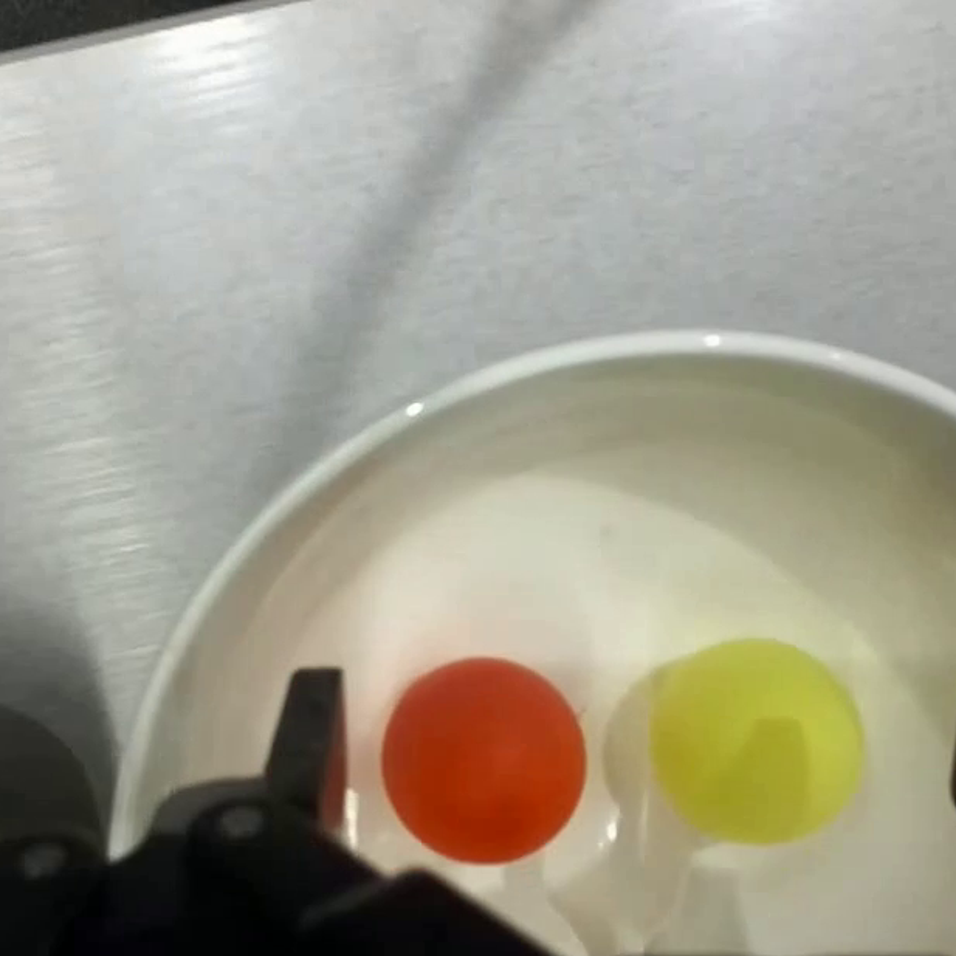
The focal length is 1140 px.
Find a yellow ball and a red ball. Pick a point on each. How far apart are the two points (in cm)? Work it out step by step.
Yellow ball: pixel (758, 741), depth ≈ 21.3 cm
Red ball: pixel (482, 761), depth ≈ 21.2 cm
Difference in the image plane ≈ 5.2 cm
Depth difference = 21.3 − 21.2 = 0.1 cm
Straight-line distance = √(difference in the image plane² + depth difference²) = √(5.2² + 0.1²) = 5.2 cm
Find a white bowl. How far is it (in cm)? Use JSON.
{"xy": [716, 347], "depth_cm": 16.5}
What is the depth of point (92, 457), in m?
0.242
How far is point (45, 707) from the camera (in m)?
0.252
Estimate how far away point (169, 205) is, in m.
0.233
